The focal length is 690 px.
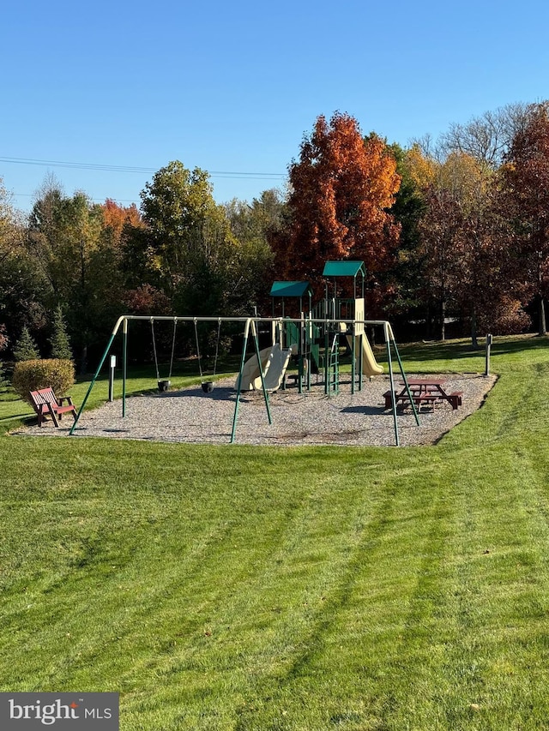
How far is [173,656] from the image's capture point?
5.53 metres

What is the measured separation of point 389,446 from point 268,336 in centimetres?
2940

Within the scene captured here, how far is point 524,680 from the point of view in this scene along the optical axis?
420 cm

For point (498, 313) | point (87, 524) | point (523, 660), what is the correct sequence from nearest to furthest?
point (523, 660) < point (87, 524) < point (498, 313)

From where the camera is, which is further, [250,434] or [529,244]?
[529,244]

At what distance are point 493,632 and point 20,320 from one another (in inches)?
1440

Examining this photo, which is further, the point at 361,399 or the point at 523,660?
the point at 361,399

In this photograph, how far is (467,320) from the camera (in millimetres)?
37625

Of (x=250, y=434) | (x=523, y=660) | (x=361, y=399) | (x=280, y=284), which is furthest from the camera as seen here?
(x=280, y=284)

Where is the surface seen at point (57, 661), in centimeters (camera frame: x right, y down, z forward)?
(-183, 248, 582)

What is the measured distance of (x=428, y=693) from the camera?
419 centimetres

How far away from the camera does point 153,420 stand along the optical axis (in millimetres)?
15586

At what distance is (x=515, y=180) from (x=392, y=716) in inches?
1179

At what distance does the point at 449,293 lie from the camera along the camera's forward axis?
108 ft

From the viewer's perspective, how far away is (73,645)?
6082mm

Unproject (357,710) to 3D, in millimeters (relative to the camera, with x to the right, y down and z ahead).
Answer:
(491, 2047, 4113)

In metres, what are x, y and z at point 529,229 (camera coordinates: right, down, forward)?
(11.43, -6.11, 31.05)

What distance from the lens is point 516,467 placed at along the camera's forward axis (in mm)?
10273

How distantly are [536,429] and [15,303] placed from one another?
31637 mm

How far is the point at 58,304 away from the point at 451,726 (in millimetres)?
34147

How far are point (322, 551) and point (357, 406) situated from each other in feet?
31.9

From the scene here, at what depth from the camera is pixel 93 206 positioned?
60844 mm
